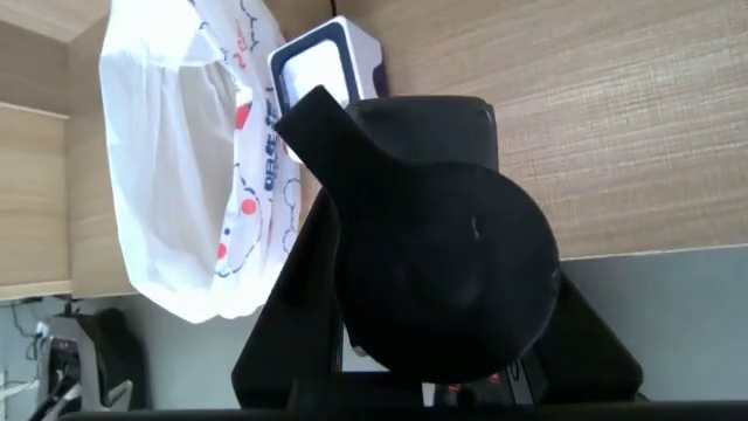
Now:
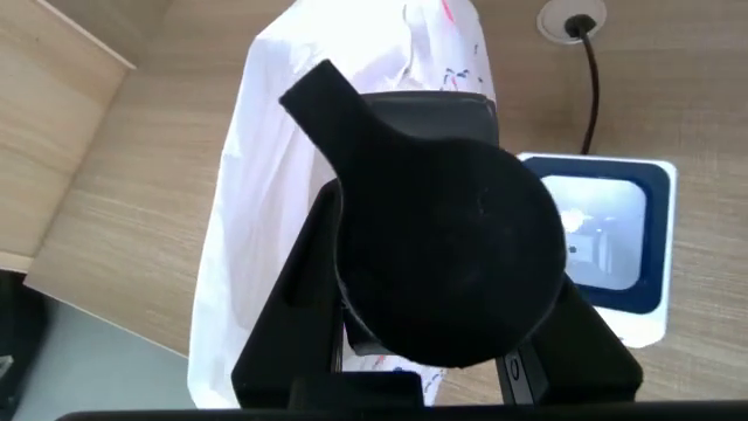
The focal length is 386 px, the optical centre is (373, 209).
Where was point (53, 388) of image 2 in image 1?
[169, 391]
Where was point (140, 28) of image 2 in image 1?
[54, 86]
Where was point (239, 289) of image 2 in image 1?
[148, 217]
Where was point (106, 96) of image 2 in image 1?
[58, 148]
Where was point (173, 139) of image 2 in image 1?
hidden
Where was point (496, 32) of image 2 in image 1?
out of view
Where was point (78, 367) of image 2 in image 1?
[178, 369]
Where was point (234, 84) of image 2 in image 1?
hidden
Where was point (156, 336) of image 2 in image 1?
hidden
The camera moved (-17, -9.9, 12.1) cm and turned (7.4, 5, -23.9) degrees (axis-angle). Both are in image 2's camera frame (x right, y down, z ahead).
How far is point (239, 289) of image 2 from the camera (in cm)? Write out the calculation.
Match in image 1: (148, 217)
Lens distortion: small
Without the rotation = (148, 217) rotated by (-7.4, -5, 23.9) degrees = (109, 163)
Disparity in x = 109 - 239 = -130 px
Pixels from centre = 109 - 373 = -264 px
Depth = (focal length × move right - pixels from centre × move ahead) / disparity = (386 × (-17) - (-264) × 12.1) / (-130) = (-6562 - (-3194.4)) / (-130) = -3367.6 / (-130) = 25.9 cm
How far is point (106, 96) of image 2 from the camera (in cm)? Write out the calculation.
Match in image 1: (58, 148)
Lens distortion: small
Without the rotation = (58, 148) rotated by (-7.4, -5, 23.9) degrees = (56, 61)
Disparity in x = 56 - 106 = -50 px
Pixels from centre = 56 - 373 = -317 px
Depth = (focal length × move right - pixels from centre × move ahead) / disparity = (386 × (-17) - (-317) × 12.1) / (-50) = (-6562 - (-3835.7)) / (-50) = -2726.3 / (-50) = 54.5 cm
